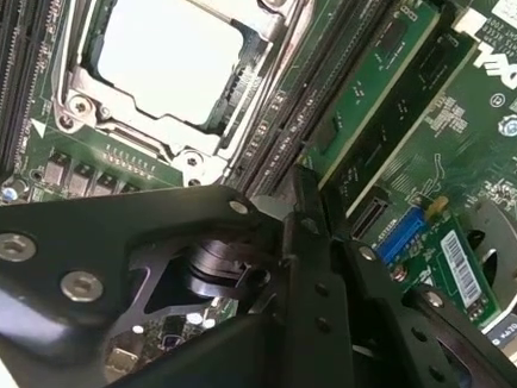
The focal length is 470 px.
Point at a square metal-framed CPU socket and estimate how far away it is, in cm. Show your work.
Pixel: (185, 37)
Endpoints: (69, 29), (283, 70)
Span in the image = √((283 − 69)² + (70 − 29)²) = 218 px
True span ≈ 7.7 cm
Depth = focal length × true span / span in the image = 470 × 7.7 / 218 = 16.6 cm
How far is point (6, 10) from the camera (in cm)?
16.3
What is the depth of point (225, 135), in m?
0.18
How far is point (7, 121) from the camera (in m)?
0.18
